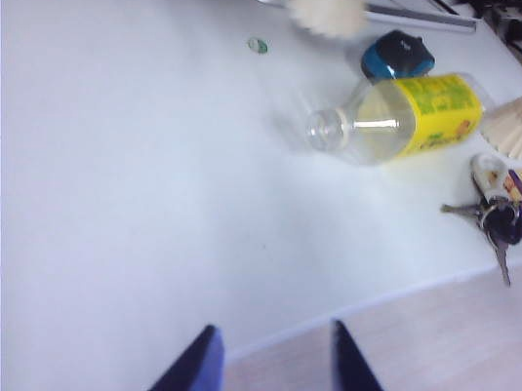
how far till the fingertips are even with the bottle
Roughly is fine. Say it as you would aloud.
Twenty-four centimetres
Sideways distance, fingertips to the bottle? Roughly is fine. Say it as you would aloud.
Right six centimetres
